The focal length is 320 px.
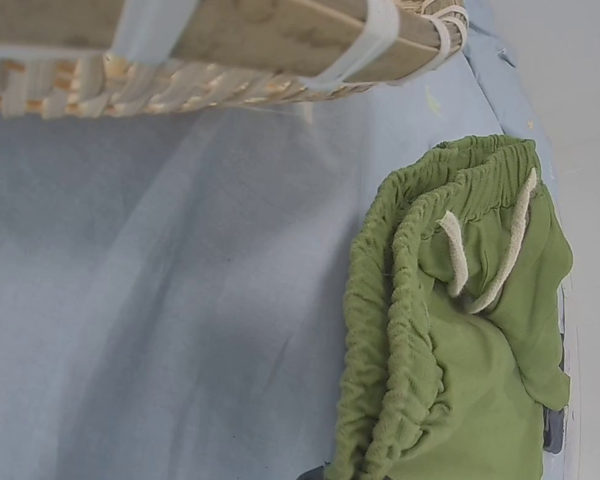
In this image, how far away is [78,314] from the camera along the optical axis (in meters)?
0.077

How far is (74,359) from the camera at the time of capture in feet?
0.240

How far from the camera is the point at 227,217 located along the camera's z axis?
0.388 feet

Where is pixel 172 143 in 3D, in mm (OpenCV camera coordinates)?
(-44, -34, 111)

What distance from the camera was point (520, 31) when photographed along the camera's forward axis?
3.928 feet

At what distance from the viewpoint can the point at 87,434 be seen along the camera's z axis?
0.068 m

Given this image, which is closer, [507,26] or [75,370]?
[75,370]

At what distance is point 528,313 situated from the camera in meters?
0.176

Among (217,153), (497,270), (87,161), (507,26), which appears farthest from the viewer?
(507,26)

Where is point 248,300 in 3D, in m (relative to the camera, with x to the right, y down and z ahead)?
(-0.019, 0.021, 0.114)

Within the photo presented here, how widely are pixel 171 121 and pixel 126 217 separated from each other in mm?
40

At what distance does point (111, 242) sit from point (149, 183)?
0.91 inches

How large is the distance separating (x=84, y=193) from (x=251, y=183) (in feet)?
0.201

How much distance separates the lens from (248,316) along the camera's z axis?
0.112m

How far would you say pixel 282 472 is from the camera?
99mm

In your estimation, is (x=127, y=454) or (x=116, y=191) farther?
(x=116, y=191)

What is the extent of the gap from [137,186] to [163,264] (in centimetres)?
2.6

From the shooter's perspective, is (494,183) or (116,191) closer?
(116,191)

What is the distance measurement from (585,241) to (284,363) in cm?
126.6

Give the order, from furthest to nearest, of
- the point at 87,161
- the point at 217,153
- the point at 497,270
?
the point at 497,270 > the point at 217,153 > the point at 87,161

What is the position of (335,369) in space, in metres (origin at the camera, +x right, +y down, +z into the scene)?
(0.015, 0.056, 0.132)

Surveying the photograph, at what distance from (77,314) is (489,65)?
0.748m

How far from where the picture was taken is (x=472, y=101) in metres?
0.470
